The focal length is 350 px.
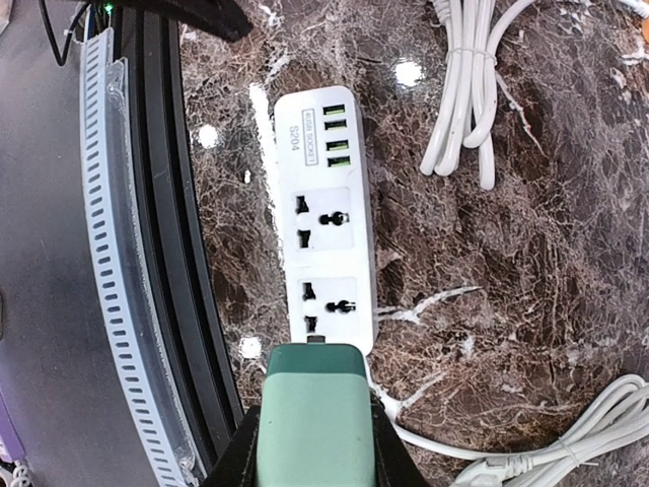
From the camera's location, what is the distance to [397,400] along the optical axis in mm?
216

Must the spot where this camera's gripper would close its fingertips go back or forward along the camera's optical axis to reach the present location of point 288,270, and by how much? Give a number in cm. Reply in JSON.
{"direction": "forward", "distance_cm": 10.5}

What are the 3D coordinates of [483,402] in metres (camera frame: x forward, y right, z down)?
(0.201, 0.114, 0.107)

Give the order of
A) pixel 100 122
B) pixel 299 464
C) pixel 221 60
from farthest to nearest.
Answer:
pixel 100 122 → pixel 221 60 → pixel 299 464

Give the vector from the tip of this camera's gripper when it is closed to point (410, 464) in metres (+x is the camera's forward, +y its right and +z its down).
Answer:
(-0.031, 0.020, -0.005)

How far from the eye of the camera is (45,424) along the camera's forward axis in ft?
1.05

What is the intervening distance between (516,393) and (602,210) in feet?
0.45

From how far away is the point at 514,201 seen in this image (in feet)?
0.63

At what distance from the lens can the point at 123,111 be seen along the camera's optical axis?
10.17 inches

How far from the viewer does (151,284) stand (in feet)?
0.85

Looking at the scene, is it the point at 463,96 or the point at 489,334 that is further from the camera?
the point at 489,334

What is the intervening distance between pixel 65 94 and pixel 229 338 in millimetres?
311

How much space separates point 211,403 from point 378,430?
0.700 ft

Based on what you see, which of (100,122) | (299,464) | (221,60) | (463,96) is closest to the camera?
(299,464)

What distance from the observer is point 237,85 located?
0.771ft

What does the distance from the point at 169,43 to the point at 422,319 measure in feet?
0.97

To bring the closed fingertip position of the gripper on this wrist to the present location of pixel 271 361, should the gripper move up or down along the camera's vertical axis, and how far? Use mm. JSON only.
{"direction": "up", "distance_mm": 20}

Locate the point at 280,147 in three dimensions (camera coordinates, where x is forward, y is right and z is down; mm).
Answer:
(197, -20, -56)

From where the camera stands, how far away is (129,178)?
256 millimetres

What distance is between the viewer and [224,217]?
24.1cm

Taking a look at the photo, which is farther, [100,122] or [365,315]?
[100,122]

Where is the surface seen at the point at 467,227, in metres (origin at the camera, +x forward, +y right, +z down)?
(0.201, 0.095, -0.010)

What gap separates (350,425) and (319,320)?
0.12m

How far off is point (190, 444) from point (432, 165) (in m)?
0.29

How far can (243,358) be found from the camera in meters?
0.24

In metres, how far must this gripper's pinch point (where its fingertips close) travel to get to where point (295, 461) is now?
0.03
